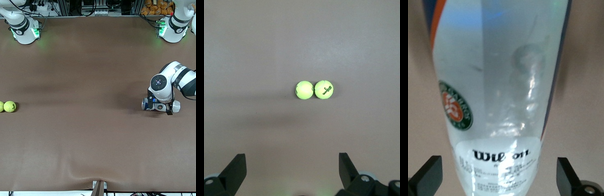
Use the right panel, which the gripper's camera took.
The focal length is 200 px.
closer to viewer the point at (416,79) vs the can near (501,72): can near (501,72)
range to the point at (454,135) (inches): 5
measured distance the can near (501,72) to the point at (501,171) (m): 0.07
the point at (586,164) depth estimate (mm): 247
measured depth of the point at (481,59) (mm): 79
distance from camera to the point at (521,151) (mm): 119
